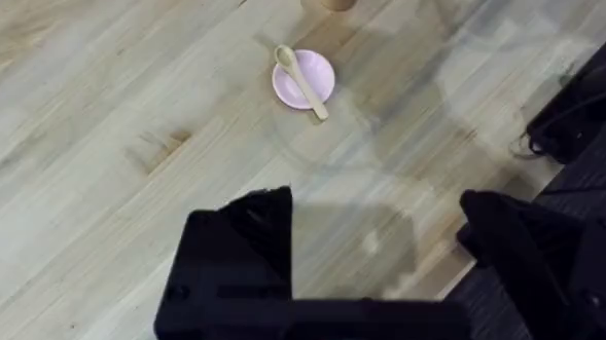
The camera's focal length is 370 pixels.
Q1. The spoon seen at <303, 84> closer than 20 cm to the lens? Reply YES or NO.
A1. NO

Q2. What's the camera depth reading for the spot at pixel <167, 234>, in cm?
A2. 44.3

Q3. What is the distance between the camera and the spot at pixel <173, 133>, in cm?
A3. 46.3

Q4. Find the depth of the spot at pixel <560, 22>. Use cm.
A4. 52.4

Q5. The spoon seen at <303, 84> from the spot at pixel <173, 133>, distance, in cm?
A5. 17.3

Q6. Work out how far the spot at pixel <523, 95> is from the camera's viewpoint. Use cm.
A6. 50.4

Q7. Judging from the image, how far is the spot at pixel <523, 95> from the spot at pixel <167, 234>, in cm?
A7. 49.0

